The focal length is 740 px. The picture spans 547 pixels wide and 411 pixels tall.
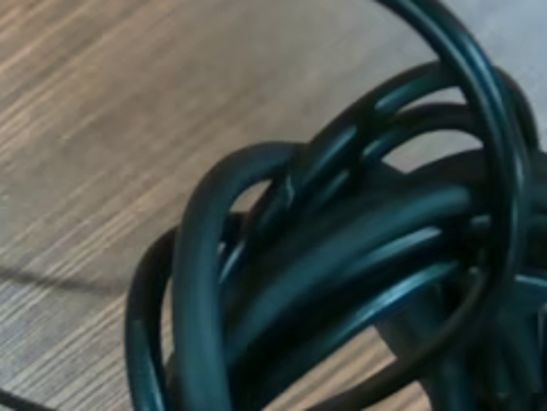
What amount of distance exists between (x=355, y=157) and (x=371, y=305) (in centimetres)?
2.0

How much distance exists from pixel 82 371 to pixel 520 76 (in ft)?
0.544

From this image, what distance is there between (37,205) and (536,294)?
0.487 ft

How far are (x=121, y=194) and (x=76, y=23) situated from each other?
5.1 cm

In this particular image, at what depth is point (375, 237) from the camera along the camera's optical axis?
0.096 m

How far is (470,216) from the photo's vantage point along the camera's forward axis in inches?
4.04

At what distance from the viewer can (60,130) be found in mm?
213

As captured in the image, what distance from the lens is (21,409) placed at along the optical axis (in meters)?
0.214

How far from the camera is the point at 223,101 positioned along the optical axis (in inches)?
8.84

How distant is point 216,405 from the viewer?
0.078 m

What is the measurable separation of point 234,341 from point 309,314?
0.011 m

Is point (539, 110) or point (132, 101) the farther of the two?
point (539, 110)

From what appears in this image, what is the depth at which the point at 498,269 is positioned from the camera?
0.339 ft

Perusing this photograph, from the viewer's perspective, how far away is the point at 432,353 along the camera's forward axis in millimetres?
109

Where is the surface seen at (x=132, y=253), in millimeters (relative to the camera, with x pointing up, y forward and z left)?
(-14, 220, 43)

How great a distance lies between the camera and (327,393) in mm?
238

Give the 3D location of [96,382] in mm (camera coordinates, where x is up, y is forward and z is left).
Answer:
(-54, 219, 54)

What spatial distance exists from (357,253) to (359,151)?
0.014 meters

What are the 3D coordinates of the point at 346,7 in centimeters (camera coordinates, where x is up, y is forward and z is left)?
(5.9, 23.2, -2.1)
